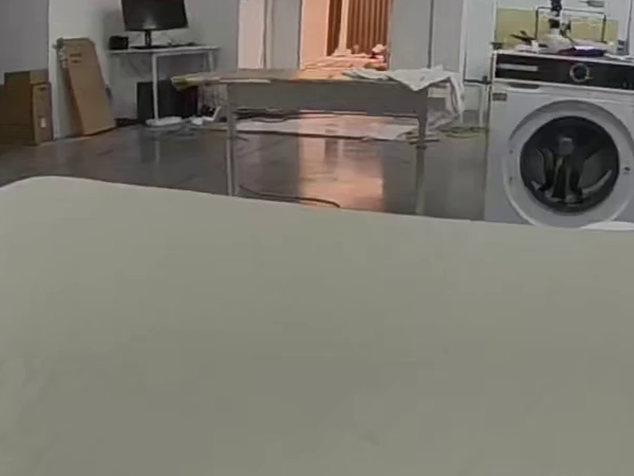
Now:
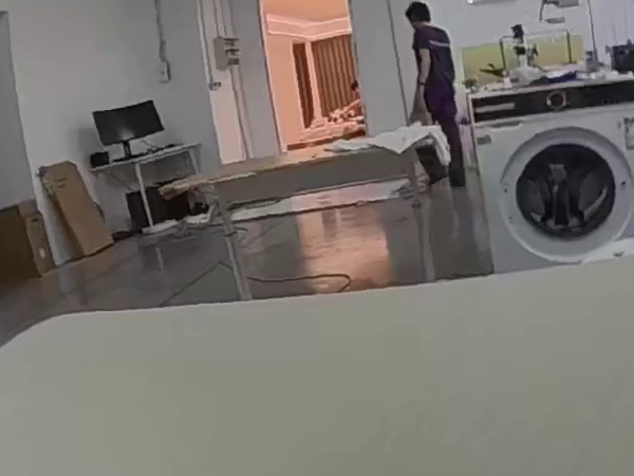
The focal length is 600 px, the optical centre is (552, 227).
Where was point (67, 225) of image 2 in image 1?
[73, 101]
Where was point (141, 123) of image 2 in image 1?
[166, 16]
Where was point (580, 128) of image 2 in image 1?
[597, 106]
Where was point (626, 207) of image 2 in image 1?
[625, 193]
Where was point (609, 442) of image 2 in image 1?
[562, 397]
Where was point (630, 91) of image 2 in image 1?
out of view
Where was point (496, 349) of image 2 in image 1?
[469, 289]
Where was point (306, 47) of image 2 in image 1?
out of view
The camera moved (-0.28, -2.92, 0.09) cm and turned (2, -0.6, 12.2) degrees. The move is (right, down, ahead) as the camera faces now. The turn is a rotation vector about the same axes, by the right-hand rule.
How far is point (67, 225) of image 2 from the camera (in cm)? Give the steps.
Match in image 1: (73, 101)
Lens distortion: too large to triangulate
Estimated depth ≈ 423.1 cm
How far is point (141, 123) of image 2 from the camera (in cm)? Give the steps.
Match in image 1: (166, 16)
Lens distortion: too large to triangulate
Estimated depth ≈ 503.2 cm
